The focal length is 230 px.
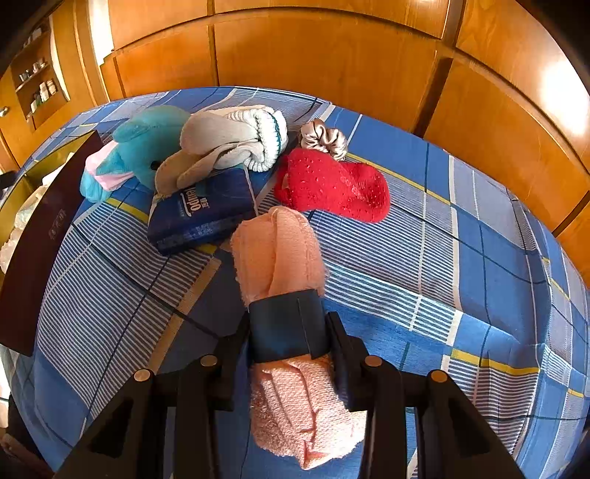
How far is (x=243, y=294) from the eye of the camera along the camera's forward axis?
0.103m

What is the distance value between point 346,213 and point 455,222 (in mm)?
126

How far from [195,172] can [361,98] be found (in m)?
0.296

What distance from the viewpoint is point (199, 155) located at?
12.9cm

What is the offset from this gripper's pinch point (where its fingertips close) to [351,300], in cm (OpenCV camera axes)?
(3.7, -1.0, 0.6)

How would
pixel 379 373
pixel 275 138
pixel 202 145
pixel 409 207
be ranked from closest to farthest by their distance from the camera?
pixel 379 373
pixel 202 145
pixel 275 138
pixel 409 207

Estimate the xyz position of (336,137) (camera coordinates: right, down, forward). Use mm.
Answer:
(34, -88, 147)

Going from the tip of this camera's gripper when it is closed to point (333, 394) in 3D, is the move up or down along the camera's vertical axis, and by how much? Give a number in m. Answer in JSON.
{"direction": "down", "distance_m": 0.020}

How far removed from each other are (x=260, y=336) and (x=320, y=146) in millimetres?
140

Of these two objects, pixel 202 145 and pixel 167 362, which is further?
pixel 202 145

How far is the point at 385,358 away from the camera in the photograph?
11.8cm

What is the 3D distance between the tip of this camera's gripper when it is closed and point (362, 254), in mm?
67

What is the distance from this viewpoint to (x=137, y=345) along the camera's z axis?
0.364ft

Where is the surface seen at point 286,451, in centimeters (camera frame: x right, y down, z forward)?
(-0.1, 8.4, 7.1)

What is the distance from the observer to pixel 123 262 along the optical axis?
0.139 m

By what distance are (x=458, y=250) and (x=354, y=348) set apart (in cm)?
15.7

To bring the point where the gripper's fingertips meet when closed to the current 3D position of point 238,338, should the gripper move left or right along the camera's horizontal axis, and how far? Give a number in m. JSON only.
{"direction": "left", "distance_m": 0.023}

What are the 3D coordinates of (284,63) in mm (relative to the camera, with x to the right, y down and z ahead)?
(-8, -314, 267)

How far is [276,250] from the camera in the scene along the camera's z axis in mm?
103

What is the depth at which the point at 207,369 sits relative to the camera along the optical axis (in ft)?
0.231

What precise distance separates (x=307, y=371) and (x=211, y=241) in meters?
0.101

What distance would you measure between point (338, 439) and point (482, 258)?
0.206 meters

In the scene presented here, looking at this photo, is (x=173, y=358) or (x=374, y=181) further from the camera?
(x=374, y=181)

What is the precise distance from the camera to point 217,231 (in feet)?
0.452

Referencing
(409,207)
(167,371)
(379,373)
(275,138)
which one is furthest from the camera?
(409,207)

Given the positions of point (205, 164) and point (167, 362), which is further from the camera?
point (205, 164)

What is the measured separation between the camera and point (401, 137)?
232 millimetres
